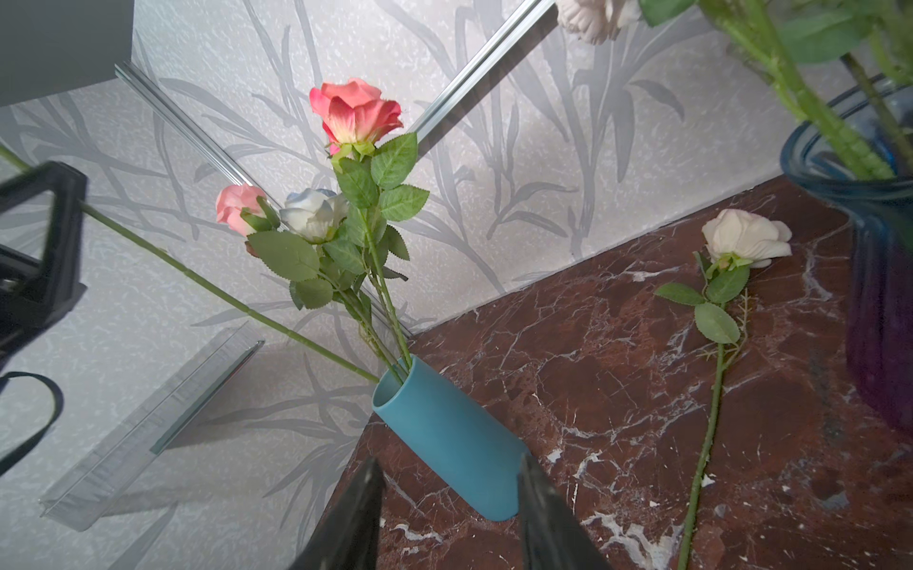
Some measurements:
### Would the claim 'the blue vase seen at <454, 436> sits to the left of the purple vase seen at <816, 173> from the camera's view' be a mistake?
no

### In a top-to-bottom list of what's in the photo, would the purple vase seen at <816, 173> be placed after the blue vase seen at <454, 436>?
no

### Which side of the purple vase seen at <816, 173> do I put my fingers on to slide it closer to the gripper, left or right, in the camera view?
right

